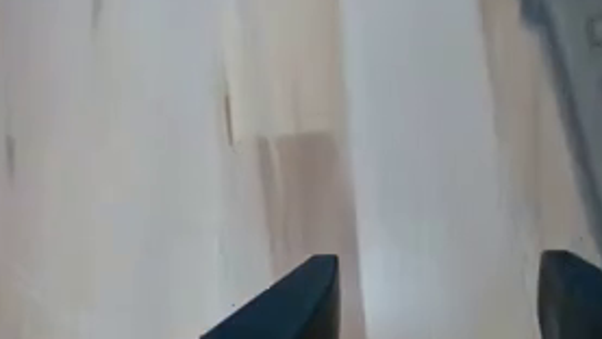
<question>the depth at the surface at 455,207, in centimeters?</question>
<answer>20.3 cm</answer>
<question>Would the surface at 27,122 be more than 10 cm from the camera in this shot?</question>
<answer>yes</answer>
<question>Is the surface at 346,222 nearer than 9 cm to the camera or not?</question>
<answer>no</answer>
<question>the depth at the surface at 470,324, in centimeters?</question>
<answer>19.6 cm</answer>
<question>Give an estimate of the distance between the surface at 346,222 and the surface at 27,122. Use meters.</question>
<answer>0.118 m</answer>
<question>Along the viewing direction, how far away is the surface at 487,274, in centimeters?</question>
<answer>19.7 cm</answer>
